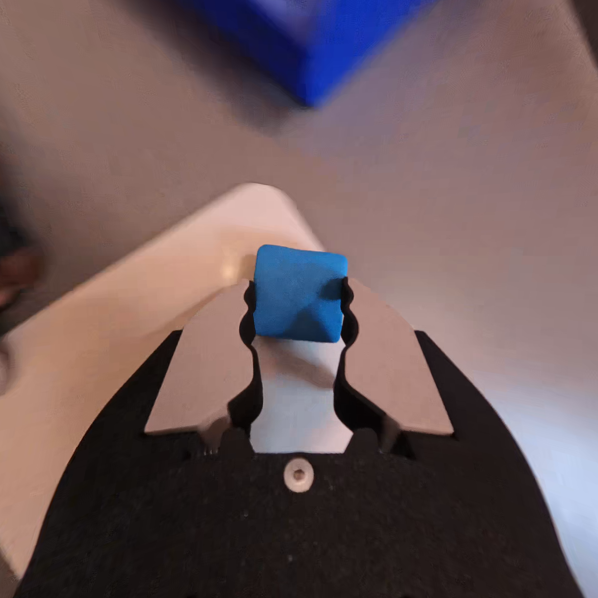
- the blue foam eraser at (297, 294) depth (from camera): 0.134 metres.
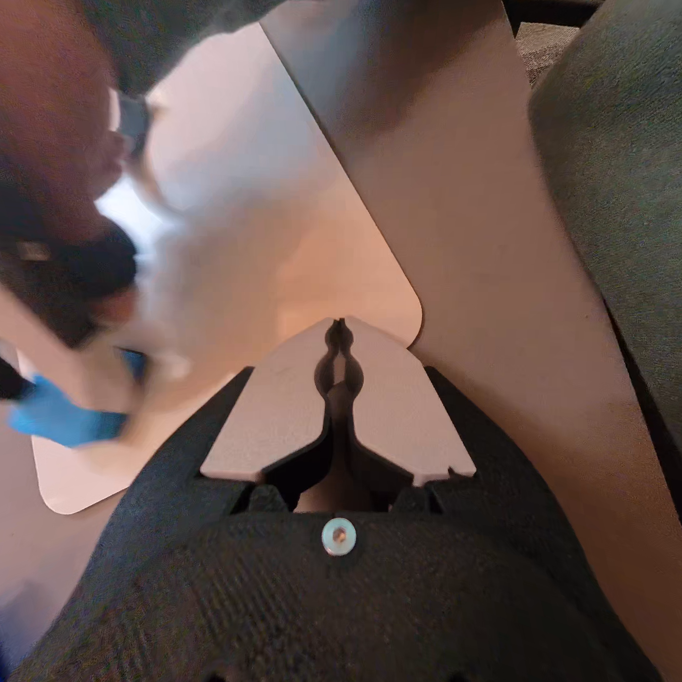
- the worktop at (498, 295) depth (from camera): 0.140 metres.
